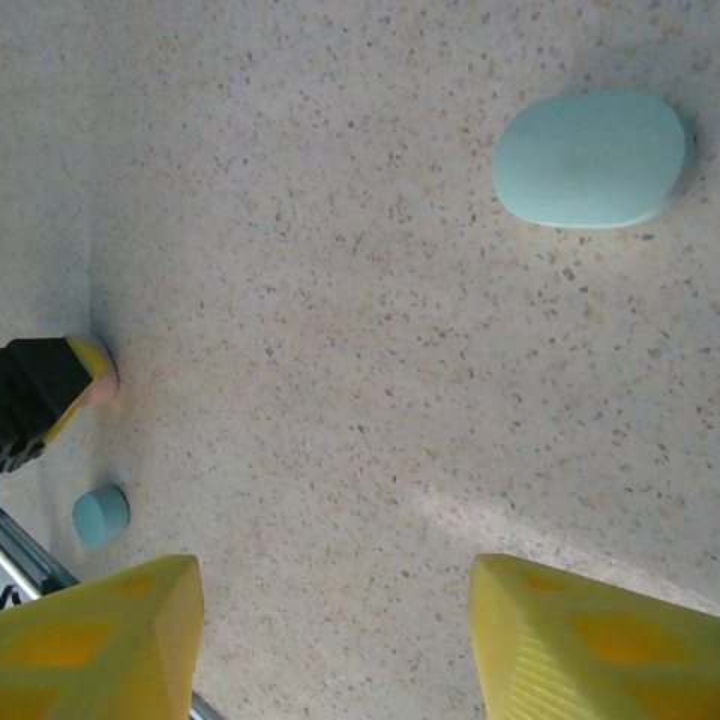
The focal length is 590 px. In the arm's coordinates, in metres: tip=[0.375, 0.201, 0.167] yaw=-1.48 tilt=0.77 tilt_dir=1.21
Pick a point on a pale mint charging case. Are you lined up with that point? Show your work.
Pale mint charging case: pixel (588, 161)
Where the gripper would land if it went straight down: (619, 409)
Gap right in the picture ≈ -0.006 m
Gap up in the picture ≈ 0.083 m
Picture right, in the arm's axes = (cos(yaw), sin(yaw)) = (cos(-1.48), sin(-1.48)) = (0.091, -0.996)
Picture up, in the arm's axes = (-sin(yaw), cos(yaw)) = (0.996, 0.091)
Move = gap right × picture right + gap up × picture up = -0.006 × (0.091, -0.996) + 0.083 × (0.996, 0.091) = (0.082, 0.014) m
Goal = tip + move = (0.375, 0.201) + (0.082, 0.014) = (0.457, 0.215) m
Length of the move = √(0.082² + 0.014²) = 0.083 m
Lined up (within 0.02 m)? 0.083 ≥ 0.02, so no
